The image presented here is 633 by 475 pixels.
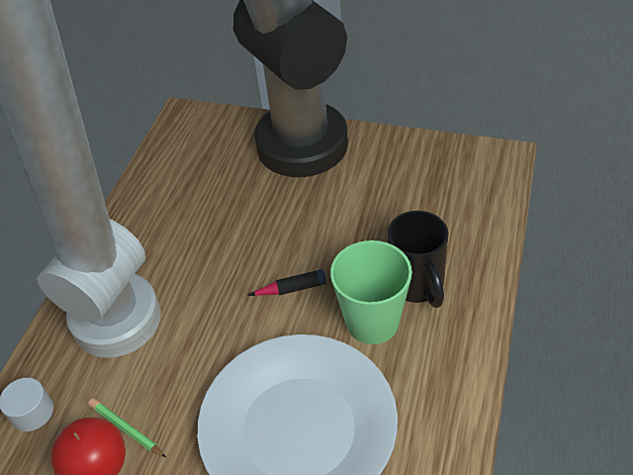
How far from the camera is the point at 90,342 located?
847 millimetres

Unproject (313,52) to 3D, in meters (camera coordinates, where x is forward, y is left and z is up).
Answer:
(0.904, 0.004, 0.219)

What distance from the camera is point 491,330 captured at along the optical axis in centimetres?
85.7

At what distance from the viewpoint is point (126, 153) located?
231.0cm

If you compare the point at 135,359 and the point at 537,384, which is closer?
the point at 135,359

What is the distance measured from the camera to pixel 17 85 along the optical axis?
58.2 centimetres

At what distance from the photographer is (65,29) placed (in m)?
2.779

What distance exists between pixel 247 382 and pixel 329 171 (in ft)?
1.122

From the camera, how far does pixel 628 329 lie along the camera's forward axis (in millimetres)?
1781

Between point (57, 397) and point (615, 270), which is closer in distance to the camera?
point (57, 397)

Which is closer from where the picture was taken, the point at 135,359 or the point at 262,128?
the point at 135,359

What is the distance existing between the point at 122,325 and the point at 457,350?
1.231ft

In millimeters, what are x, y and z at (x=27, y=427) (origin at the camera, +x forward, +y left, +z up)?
(808, 307, -201)

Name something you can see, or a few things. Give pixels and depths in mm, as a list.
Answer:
- plate (298, 412): 803 mm
- cylinder (26, 404): 798 mm

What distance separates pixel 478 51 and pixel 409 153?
62.69 inches

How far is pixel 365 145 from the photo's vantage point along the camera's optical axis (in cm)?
107.0

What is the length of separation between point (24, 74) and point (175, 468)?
1.371ft

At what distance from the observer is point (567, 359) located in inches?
68.49
